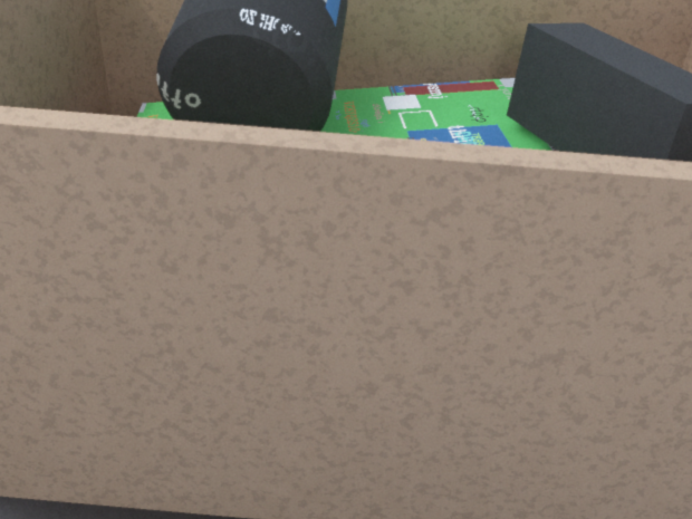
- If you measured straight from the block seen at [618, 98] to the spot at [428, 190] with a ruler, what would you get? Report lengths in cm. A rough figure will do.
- About 10 cm apart.
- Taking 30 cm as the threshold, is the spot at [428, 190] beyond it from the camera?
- no
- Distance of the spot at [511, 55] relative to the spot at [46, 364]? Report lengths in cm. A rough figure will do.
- About 25 cm.
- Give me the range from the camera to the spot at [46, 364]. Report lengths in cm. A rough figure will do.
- 27 cm, roughly.
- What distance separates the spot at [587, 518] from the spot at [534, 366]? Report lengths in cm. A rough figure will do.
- That's roughly 9 cm.
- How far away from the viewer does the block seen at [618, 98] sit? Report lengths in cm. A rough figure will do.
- I'd say 27 cm.
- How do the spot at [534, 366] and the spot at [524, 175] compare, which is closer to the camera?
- It's the spot at [524, 175].
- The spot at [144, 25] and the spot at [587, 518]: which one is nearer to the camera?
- The spot at [587, 518] is closer.
